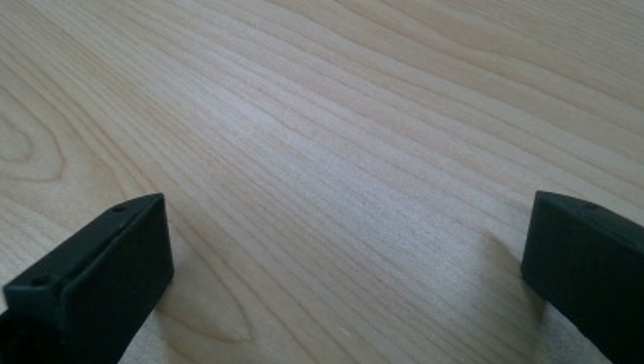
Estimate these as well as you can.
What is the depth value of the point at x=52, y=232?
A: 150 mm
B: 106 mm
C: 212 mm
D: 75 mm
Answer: B
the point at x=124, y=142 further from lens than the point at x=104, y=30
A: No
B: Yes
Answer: A
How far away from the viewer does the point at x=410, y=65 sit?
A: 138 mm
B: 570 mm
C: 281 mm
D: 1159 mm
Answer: A
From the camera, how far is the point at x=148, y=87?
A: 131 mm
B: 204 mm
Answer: A
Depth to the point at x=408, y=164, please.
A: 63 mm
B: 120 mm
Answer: B
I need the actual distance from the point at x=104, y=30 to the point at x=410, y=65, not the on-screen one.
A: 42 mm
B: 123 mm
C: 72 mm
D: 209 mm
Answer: B
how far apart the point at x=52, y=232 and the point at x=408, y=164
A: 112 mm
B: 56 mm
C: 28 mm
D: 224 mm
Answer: A
